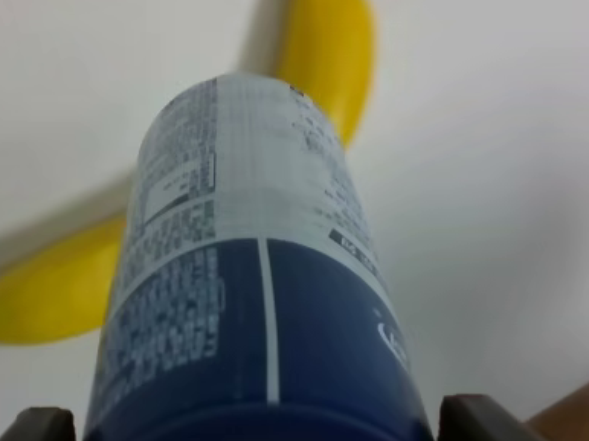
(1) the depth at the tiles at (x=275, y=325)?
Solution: This photo doesn't show any tiles.
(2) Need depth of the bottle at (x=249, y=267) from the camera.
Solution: Around 0.119 m.
